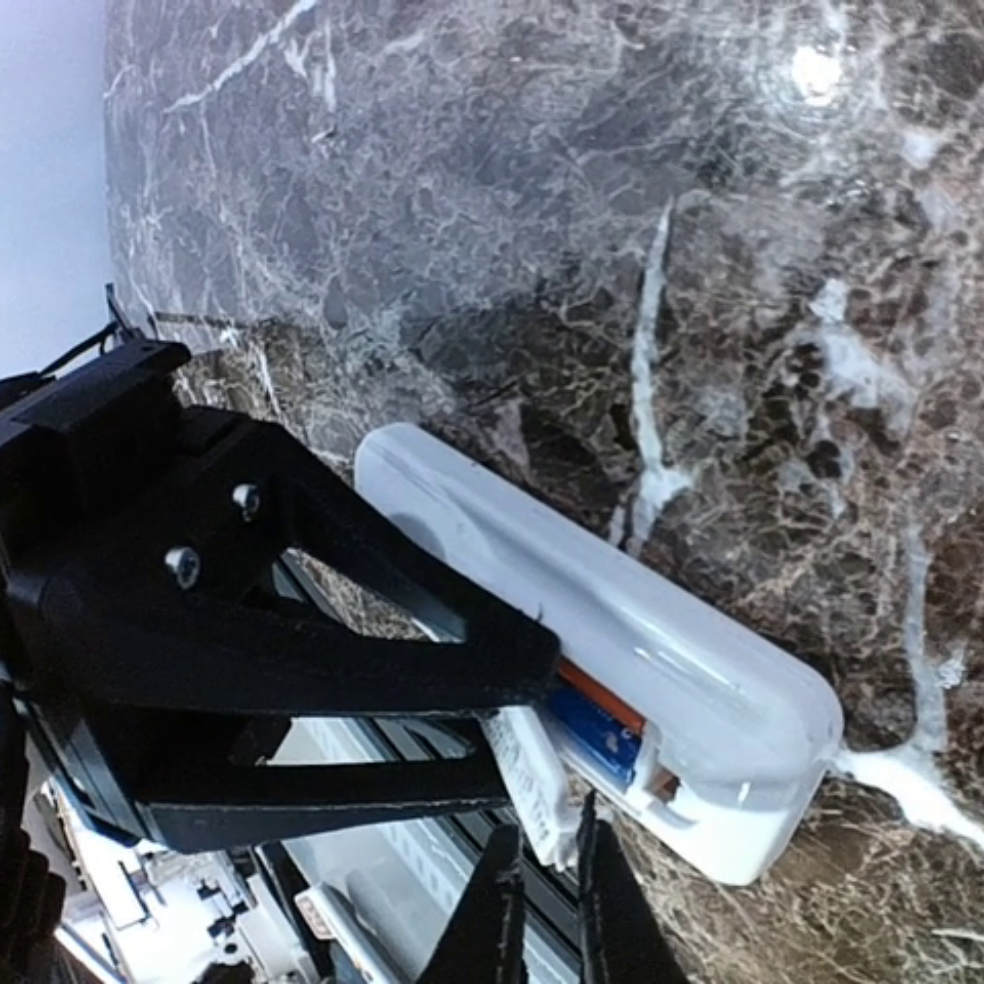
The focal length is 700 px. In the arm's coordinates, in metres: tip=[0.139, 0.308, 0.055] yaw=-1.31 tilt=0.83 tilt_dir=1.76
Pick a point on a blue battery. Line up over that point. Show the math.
Blue battery: at (605, 739)
Going straight down, the gripper lands at: (660, 771)
Gap right in the image ≈ -0.012 m
Gap up in the image ≈ 0.001 m
Image right, in the arm's axes = (cos(yaw), sin(yaw)) = (cos(-1.31), sin(-1.31)) = (0.258, -0.966)
Image up, in the arm's axes = (-sin(yaw), cos(yaw)) = (0.966, 0.258)
Move = gap right · image right + gap up · image up = -0.012 · (0.258, -0.966) + 0.001 · (0.966, 0.258) = (-0.002, 0.012) m
Target = tip + move = (0.139, 0.308) + (-0.002, 0.012) = (0.137, 0.320) m
Distance to move = √((-0.002)² + 0.012²) = 0.012 m
Lined up before moving (within 0.02 m)? 0.012 < 0.02, so yes
